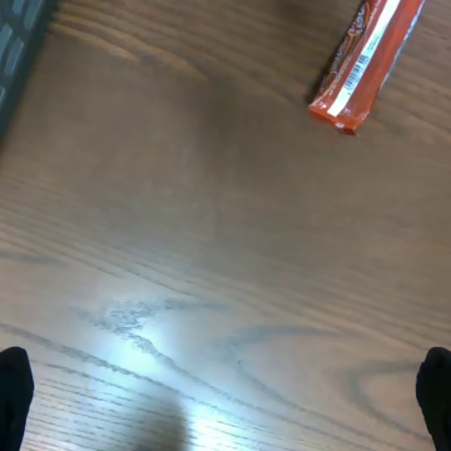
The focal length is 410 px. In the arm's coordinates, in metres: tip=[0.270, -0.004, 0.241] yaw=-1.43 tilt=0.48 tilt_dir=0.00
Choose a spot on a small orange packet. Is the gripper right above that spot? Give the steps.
Small orange packet: at (380, 30)
Where the gripper would land: (199, 270)
Gap right in the picture ≈ 0.142 m
Gap up in the picture ≈ 0.195 m
Picture right, in the arm's axes = (cos(yaw), sin(yaw)) = (cos(-1.43), sin(-1.43)) = (0.140, -0.990)
Picture up, in the arm's axes = (-sin(yaw), cos(yaw)) = (0.990, 0.140)
Move = gap right × picture right + gap up × picture up = 0.142 × (0.140, -0.990) + 0.195 × (0.990, 0.140) = (0.213, -0.113) m
Goal = tip + move = (0.270, -0.004) + (0.213, -0.113) = (0.483, -0.117) m
Length of the move = √(0.213² + (-0.113)²) = 0.241 m
Lined up (within 0.02 m)? 0.241 ≥ 0.02, so no
